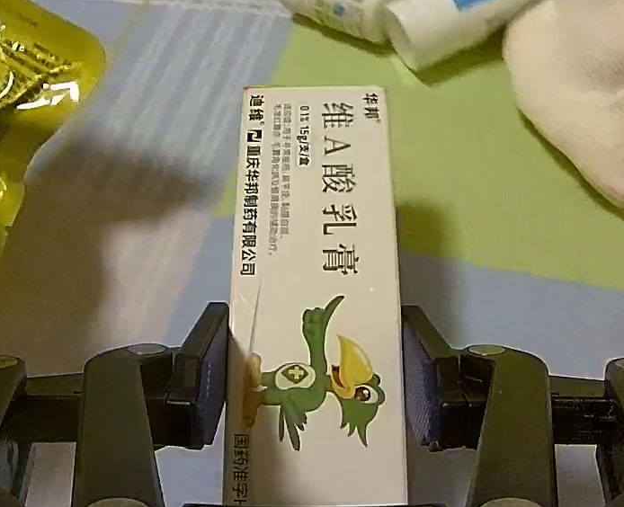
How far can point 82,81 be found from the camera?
189 mm

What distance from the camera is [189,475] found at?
196 millimetres

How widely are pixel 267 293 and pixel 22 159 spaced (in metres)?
0.106

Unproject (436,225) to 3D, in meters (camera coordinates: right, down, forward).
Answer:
(0.041, -0.009, 0.221)

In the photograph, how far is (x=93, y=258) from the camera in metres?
0.235

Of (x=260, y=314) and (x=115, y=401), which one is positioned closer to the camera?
(x=115, y=401)

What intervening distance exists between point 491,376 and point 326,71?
0.601ft

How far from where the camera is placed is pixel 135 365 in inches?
3.68

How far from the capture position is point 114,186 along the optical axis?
24.6 centimetres

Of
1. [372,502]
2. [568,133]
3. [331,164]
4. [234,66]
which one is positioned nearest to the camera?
[372,502]

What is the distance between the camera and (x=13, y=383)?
84mm

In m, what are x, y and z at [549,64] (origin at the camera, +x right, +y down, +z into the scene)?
(0.082, -0.063, 0.215)

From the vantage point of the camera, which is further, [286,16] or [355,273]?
[286,16]

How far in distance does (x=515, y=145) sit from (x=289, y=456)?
15.2 centimetres

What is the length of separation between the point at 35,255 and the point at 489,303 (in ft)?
0.535

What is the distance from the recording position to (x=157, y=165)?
248mm

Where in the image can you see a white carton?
[315, 285]

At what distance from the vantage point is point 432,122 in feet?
0.780
